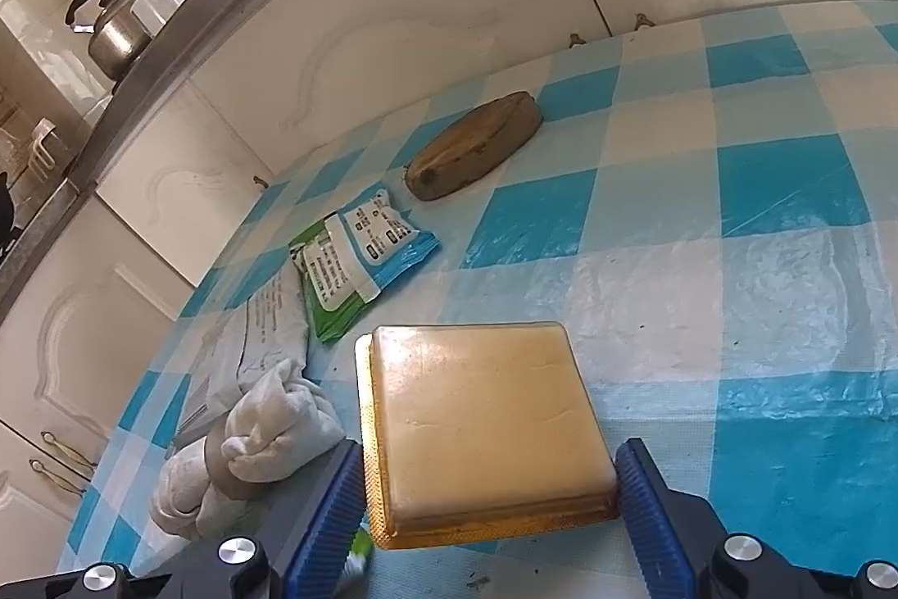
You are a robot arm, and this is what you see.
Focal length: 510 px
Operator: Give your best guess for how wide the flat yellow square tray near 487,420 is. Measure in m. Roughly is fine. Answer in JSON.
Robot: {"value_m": 0.06}
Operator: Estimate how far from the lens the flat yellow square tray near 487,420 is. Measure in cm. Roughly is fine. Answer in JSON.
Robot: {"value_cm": 12}
